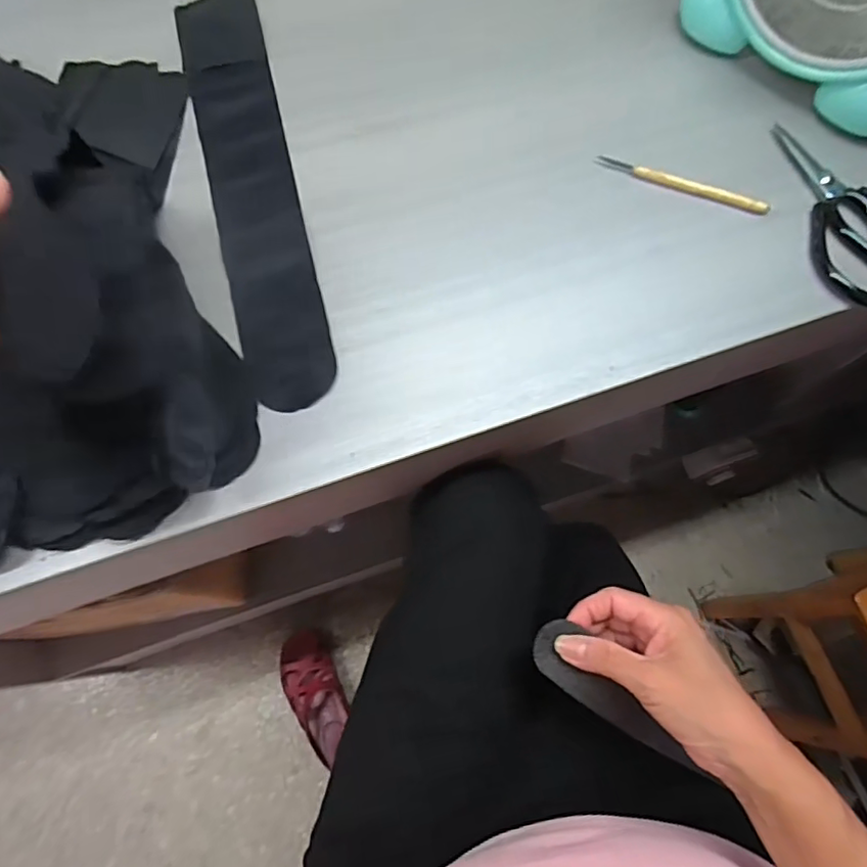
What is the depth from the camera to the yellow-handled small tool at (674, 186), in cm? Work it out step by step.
Edges: (596, 160), (769, 210)
Real size parallel to the image plane ~ 15.0 cm
Apparent size = sqrt((769 - 596)**2 + (210 - 160)**2) = 180 px
Focal length ~ 590 px
Distance = focal length * real size / apparent size = 590 * 15.0 / 180 = 49.2 cm
